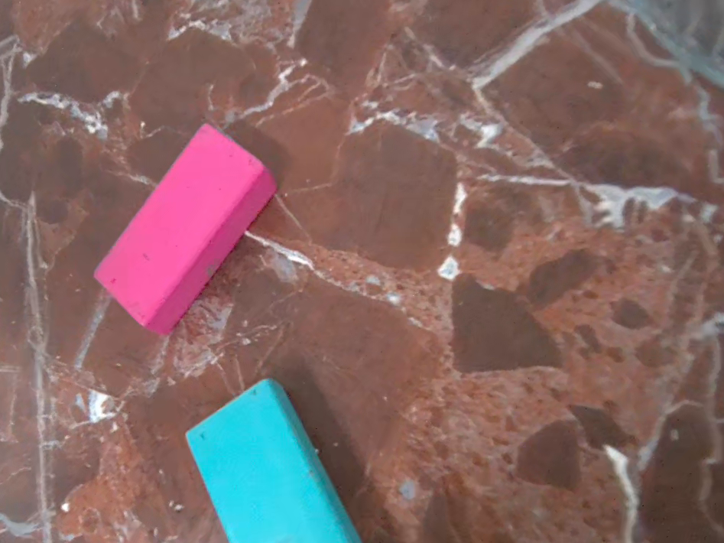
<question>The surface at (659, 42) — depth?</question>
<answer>16.4 centimeters</answer>
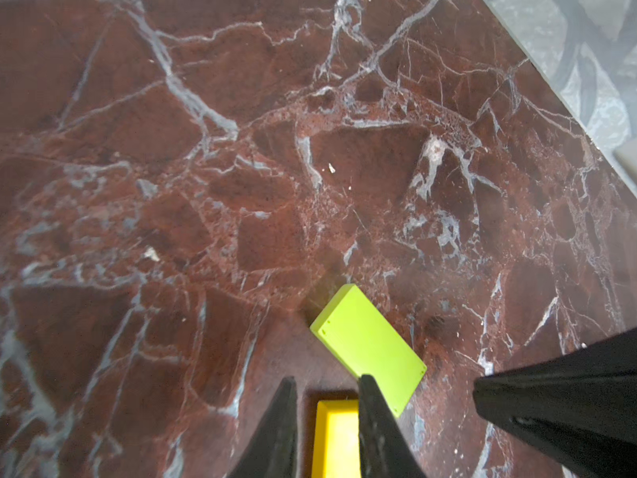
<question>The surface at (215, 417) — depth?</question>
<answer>12.1 centimeters</answer>
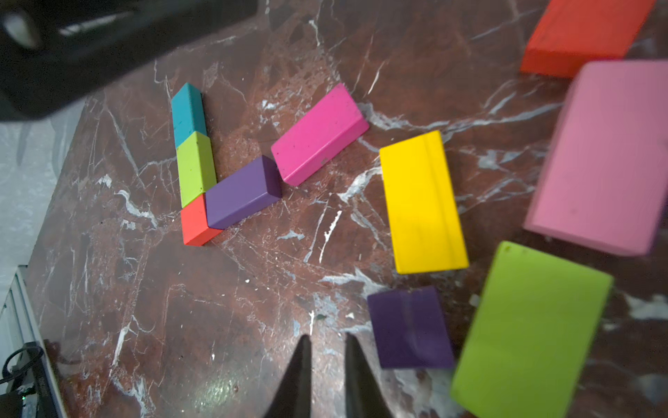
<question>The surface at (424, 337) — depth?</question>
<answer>9.6 centimeters</answer>
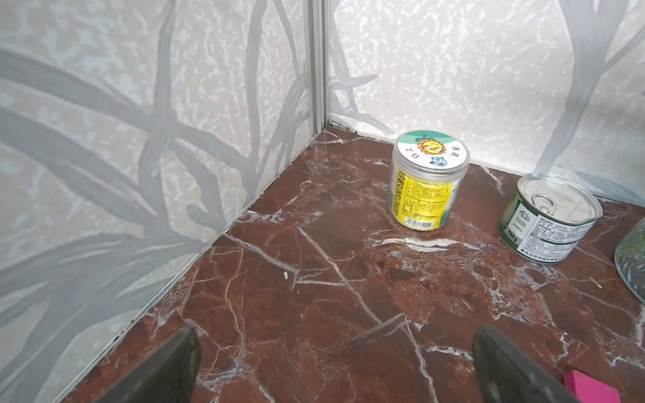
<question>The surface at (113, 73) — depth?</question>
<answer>23.6 centimeters</answer>
